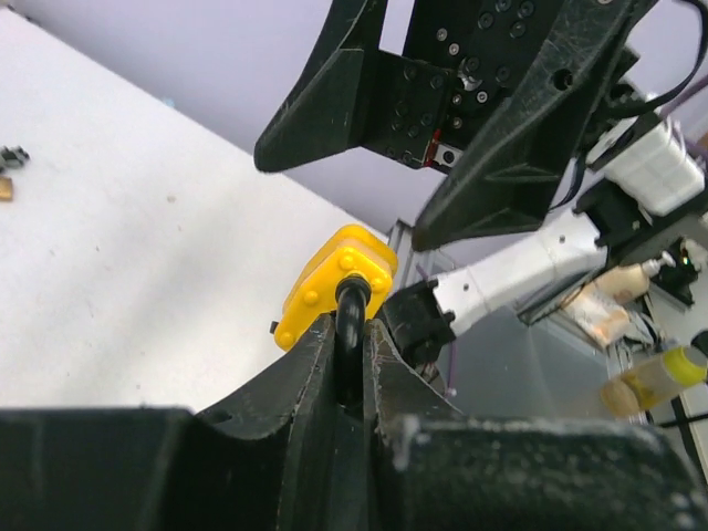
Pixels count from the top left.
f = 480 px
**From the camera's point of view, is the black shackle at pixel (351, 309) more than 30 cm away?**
No

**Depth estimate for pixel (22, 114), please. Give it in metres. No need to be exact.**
Around 0.64 m.

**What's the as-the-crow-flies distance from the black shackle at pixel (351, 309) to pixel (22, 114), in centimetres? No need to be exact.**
Just about 70 cm.

